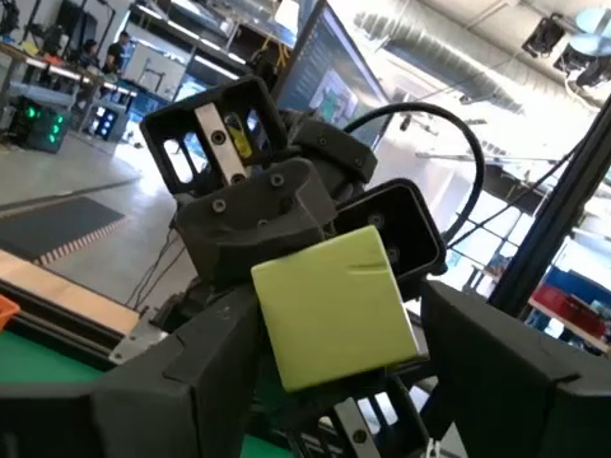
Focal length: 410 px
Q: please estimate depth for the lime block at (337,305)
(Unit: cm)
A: 9.7 cm
